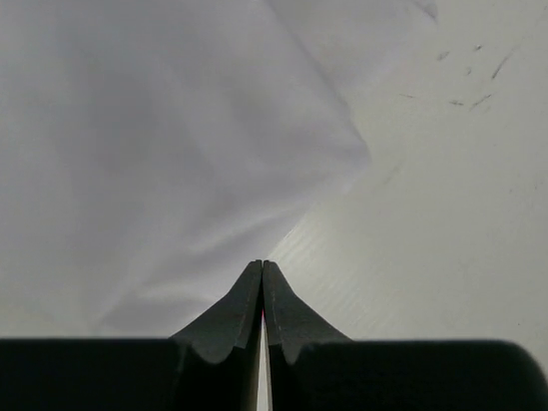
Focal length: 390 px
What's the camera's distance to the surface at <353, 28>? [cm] 20.0 cm
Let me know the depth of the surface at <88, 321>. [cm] 21.4 cm
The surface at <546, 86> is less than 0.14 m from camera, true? no
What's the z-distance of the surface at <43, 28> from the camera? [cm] 17.5 cm
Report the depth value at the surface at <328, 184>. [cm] 22.3 cm
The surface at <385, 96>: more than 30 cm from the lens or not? no
